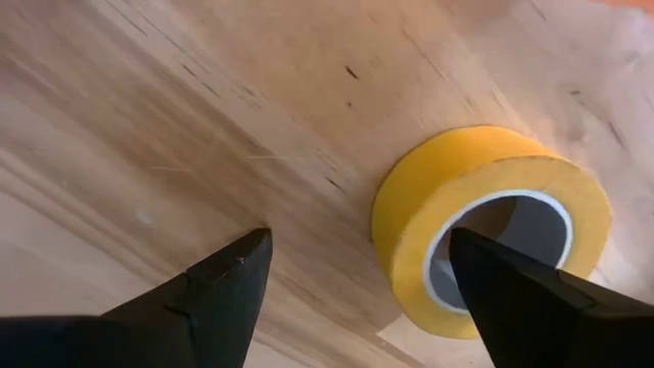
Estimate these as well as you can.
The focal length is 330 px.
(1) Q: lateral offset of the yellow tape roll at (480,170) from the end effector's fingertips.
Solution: Right: 2.3 centimeters.
